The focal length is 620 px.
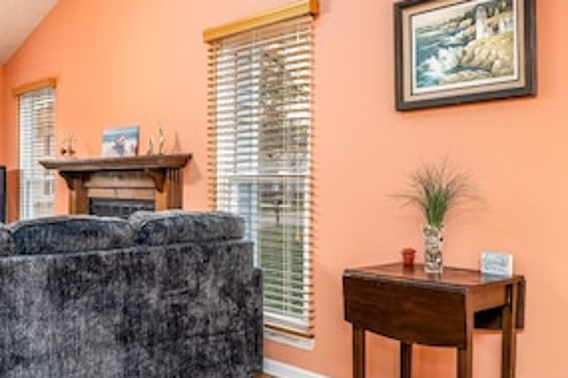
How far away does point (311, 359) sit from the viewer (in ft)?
11.3

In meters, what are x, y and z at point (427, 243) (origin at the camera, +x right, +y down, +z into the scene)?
(0.60, 0.23, 2.75)

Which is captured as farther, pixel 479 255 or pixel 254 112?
pixel 254 112

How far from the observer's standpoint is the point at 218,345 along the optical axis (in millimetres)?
3181

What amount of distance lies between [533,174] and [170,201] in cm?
244

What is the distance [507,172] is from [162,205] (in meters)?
2.43

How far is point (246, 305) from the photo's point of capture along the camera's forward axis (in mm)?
3331

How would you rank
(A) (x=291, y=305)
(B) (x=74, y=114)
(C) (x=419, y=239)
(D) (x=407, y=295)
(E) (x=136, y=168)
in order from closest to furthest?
(D) (x=407, y=295)
(C) (x=419, y=239)
(A) (x=291, y=305)
(E) (x=136, y=168)
(B) (x=74, y=114)

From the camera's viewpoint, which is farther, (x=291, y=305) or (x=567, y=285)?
(x=291, y=305)

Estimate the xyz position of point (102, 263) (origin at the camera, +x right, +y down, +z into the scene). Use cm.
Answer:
(-81, 33, 268)

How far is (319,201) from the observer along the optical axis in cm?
345

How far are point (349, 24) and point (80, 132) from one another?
3.02m

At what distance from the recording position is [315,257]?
3.46 m

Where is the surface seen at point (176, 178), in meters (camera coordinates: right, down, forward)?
(-0.77, -0.08, 4.30)

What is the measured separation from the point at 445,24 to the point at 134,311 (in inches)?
74.9

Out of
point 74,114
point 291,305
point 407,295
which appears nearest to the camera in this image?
point 407,295

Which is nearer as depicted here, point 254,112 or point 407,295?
point 407,295

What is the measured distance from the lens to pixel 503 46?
8.83 feet

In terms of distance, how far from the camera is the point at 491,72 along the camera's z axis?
274 centimetres

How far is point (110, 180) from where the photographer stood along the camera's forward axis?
485 centimetres

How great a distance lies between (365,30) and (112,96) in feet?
8.43

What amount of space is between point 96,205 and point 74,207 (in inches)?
10.8

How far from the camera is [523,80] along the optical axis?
263 centimetres
